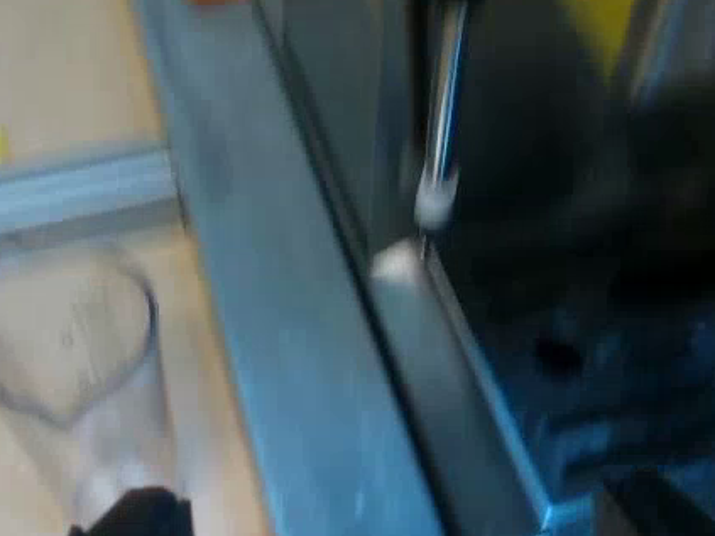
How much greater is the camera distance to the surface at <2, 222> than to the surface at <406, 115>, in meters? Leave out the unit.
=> 0.082
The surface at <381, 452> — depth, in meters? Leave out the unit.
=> 0.328
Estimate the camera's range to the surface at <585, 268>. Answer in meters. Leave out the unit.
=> 0.368
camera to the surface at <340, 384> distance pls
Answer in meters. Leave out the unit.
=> 0.343
